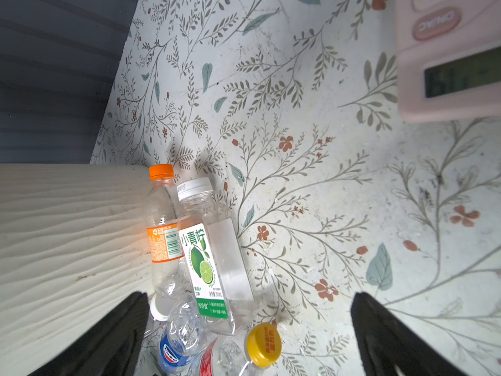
Relative to the end effector, the pink calculator falls on the right.
To be level with the pink calculator, the gripper must still advance 45 mm.
Horizontally, the white-capped lime-label bottle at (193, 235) is offset from the gripper to the left.
The approach depth from the fingertips to the white-capped lime-label bottle is about 121 mm.
From the hand camera's perspective, the pink calculator is offset from the gripper centerline by 94 mm up.
